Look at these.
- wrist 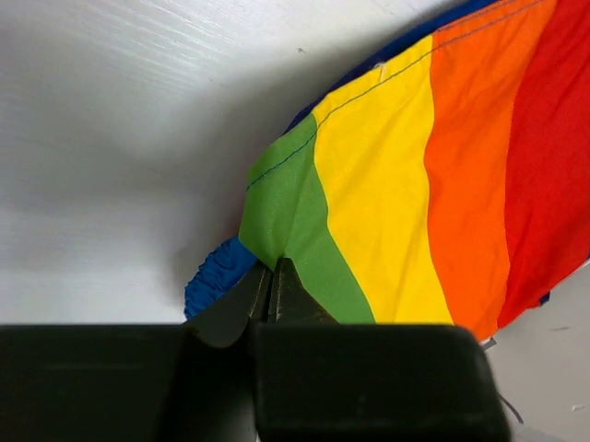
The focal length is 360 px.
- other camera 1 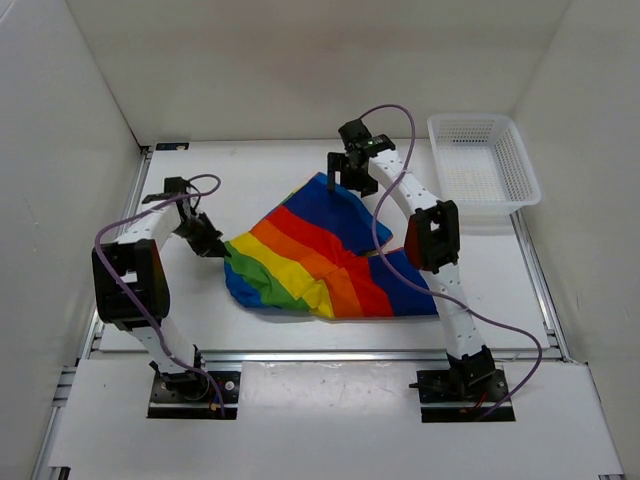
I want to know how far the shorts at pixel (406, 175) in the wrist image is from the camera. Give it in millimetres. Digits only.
201
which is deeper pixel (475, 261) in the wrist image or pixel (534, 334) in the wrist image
pixel (534, 334) in the wrist image
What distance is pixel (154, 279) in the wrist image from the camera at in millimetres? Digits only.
219
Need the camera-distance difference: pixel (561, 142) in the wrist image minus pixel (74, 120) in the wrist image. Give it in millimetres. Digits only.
112
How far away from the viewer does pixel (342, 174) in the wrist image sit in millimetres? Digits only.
173
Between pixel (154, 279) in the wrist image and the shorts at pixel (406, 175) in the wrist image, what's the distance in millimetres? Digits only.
160
